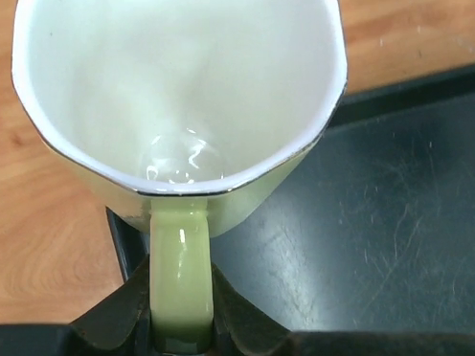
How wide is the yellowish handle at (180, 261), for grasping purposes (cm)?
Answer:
Approx. 1.6cm
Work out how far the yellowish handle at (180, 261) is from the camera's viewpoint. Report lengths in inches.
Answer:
Approx. 4.0in
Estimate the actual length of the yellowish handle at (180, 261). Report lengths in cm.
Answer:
Approx. 4.0cm
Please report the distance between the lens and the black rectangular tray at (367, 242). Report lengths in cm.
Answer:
Approx. 24.9cm
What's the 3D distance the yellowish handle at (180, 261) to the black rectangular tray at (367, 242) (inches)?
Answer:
Approx. 7.6in
